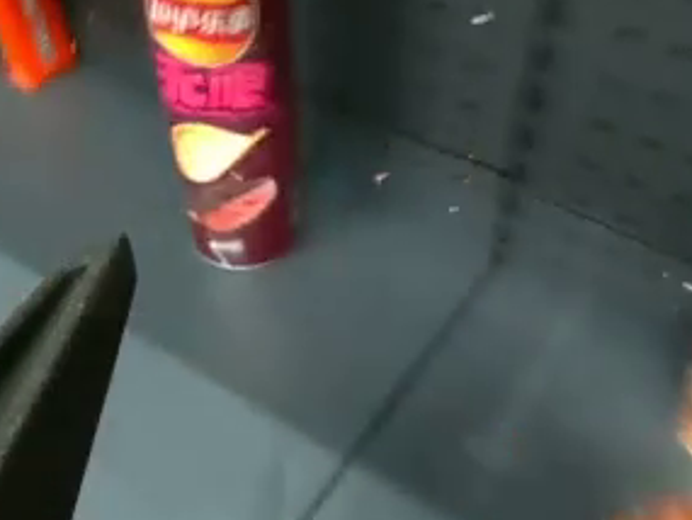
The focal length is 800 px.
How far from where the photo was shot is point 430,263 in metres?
0.468

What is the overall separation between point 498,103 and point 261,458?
22.5 cm

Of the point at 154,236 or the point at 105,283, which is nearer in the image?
the point at 105,283

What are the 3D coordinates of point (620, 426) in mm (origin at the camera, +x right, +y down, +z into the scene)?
(140, 85, 395)

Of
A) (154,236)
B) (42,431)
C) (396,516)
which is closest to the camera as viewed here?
(42,431)

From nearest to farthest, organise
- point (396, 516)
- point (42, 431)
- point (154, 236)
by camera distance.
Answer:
1. point (42, 431)
2. point (396, 516)
3. point (154, 236)

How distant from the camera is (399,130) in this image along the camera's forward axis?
1.623 ft

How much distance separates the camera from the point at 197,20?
1.203 ft

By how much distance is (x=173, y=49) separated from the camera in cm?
38.1

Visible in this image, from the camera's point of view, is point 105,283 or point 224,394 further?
point 224,394

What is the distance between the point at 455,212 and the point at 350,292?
0.088 meters

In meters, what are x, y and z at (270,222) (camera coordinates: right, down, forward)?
(-0.042, -0.021, 0.455)

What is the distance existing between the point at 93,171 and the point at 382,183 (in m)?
0.192

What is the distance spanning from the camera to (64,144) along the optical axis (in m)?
0.552

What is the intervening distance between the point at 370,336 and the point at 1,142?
0.300 meters

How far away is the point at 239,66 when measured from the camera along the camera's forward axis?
0.384 m

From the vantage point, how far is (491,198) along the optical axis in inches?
18.53

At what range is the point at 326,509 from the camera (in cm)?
37.3

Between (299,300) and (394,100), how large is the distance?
13.3 centimetres

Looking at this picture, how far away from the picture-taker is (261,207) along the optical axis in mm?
444

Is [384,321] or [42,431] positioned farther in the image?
[384,321]

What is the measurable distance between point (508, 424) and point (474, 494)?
0.043m

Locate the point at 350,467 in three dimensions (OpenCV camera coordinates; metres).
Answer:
(0.003, 0.102, 0.387)
